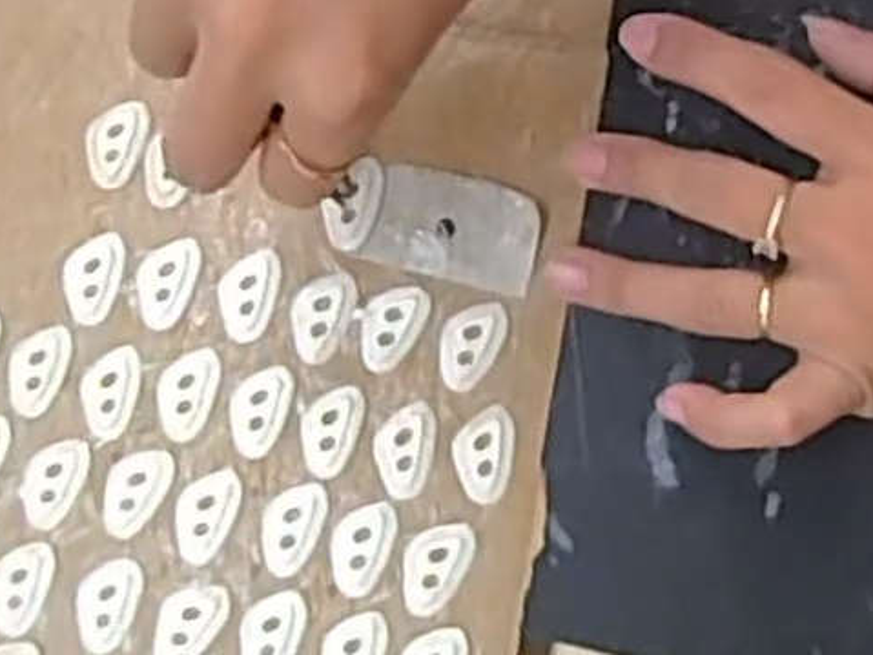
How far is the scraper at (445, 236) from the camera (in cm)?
39.7
